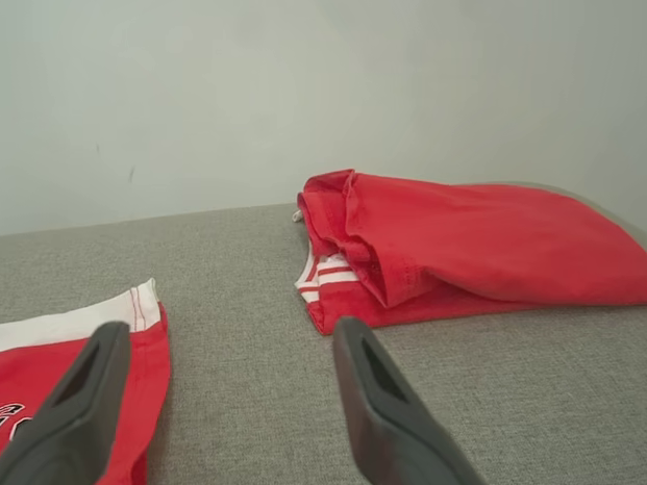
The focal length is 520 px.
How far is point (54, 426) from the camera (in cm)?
8.0
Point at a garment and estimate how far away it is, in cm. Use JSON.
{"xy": [431, 250], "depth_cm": 27.4}
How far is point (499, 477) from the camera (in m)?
0.20
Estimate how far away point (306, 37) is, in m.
0.52
